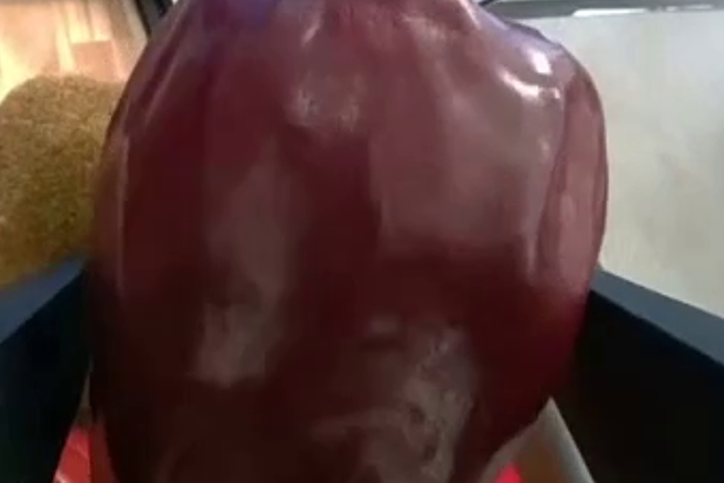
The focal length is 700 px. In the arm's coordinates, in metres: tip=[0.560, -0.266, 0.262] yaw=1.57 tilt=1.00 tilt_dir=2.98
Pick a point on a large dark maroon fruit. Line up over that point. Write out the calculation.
Large dark maroon fruit: pixel (353, 219)
Spot straight below the gripper: (328, 290)
Offset right in the image: about -0.008 m (measured parallel to the ground, though from here the point appears right of the landing spot)
Offset up in the image: about -0.008 m (measured parallel to the ground, though from here the point appears above the landing spot)
Image right, in the arm's axes = (cos(yaw), sin(yaw)) = (cos(1.57), sin(1.57)) = (0.001, 1.000)
Image up, in the arm's axes = (-sin(yaw), cos(yaw)) = (-1.000, 0.001)
Move = offset right * image right + offset up * image up = -0.008 * (0.001, 1.000) + (-0.008) * (-1.000, 0.001) = (0.008, -0.008) m
Target = tip + move = (0.560, -0.266) + (0.008, -0.008) = (0.568, -0.274) m
Length of the move = sqrt(0.008^2 + (-0.008)^2) = 0.011 m
Lined up already (within 0.02 m)? 0.011 < 0.02, so yes
